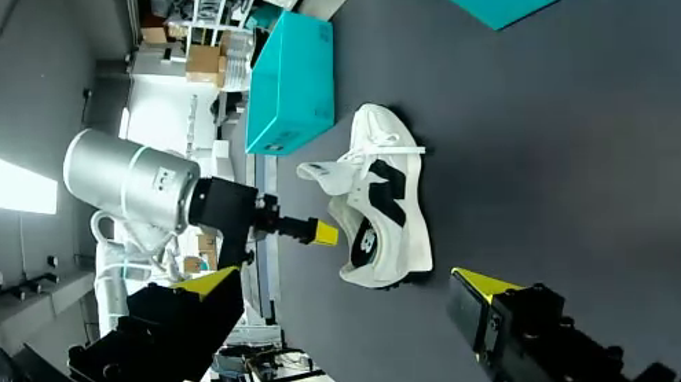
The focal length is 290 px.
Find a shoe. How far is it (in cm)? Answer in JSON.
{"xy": [372, 183], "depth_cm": 39.6}
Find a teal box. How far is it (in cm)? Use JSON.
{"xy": [292, 76], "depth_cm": 62.6}
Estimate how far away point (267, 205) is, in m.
0.322
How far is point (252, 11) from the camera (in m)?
3.391
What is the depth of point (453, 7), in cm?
36.0
